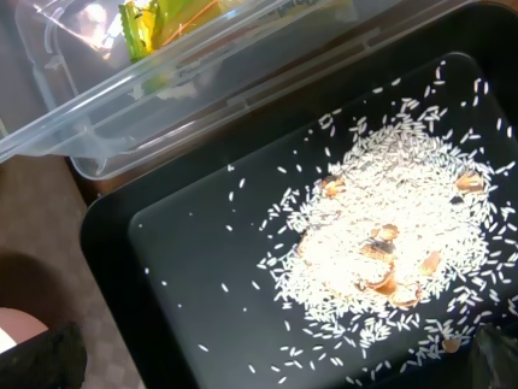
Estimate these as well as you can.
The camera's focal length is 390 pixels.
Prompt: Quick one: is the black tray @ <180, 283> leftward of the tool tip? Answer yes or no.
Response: Yes.

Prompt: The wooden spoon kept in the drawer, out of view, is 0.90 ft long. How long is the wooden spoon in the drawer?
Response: 0.90 ft

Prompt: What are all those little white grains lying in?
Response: The white grains are lying in a black tray.

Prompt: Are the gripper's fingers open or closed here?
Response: Open

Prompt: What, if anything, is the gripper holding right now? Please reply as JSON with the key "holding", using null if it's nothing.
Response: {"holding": null}

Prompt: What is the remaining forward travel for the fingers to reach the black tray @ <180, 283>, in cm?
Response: 14.7 cm more.

